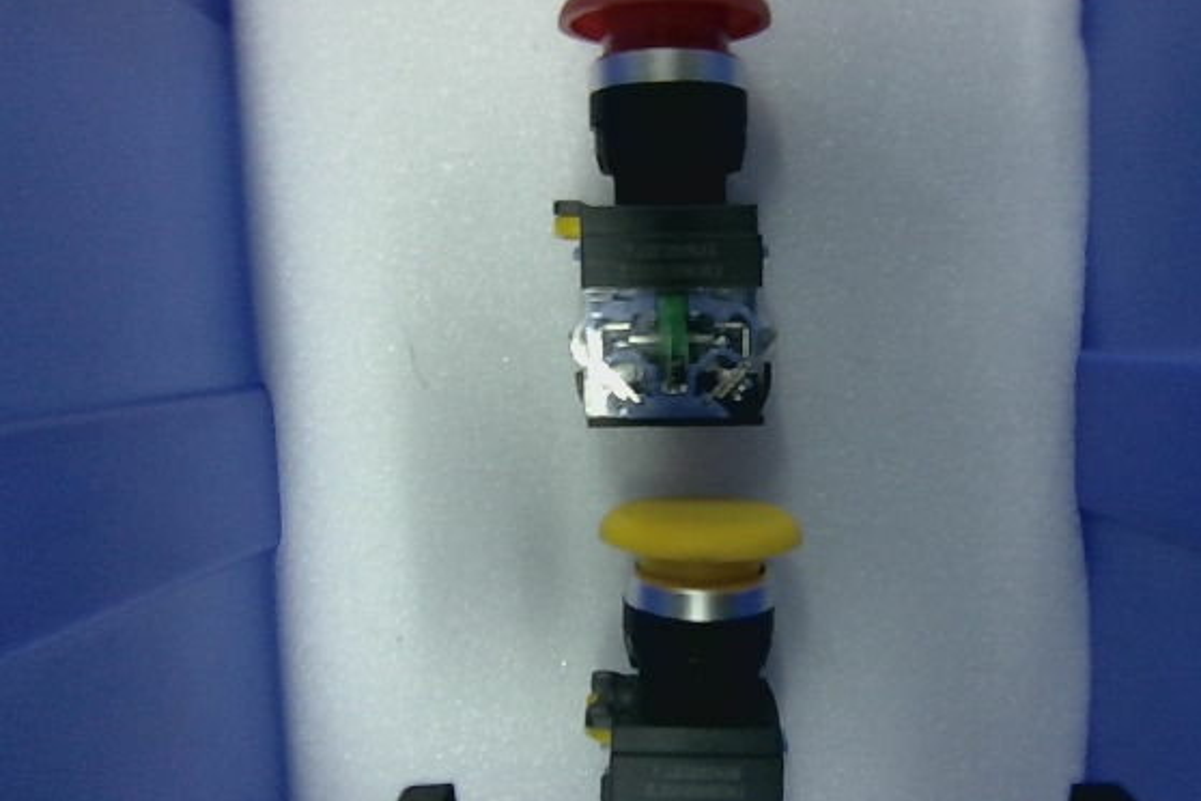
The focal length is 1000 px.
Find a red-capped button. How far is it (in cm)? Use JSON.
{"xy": [700, 11], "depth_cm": 16.8}
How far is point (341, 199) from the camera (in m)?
0.204
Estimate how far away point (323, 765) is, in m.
0.215
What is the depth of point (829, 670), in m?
0.215
